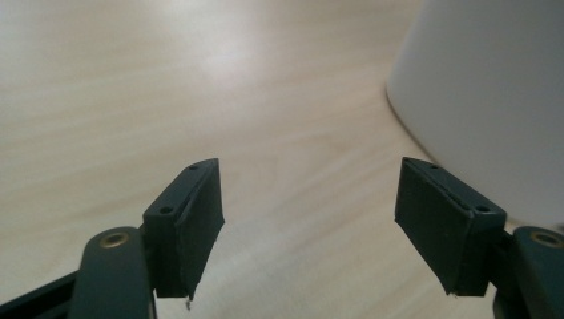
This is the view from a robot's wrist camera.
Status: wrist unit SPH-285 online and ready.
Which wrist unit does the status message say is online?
SPH-285

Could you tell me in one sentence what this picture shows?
Two gripper fingers reach in over a light wood-grain surface, with part of a smooth, pale, curved object at the upper right.

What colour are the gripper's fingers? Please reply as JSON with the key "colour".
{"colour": "black"}

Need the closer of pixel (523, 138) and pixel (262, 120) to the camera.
Pixel (523, 138) is nearer.

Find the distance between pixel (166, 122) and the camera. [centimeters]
21.2 cm.

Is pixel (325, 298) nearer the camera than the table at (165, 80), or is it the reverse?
That would be pixel (325, 298).

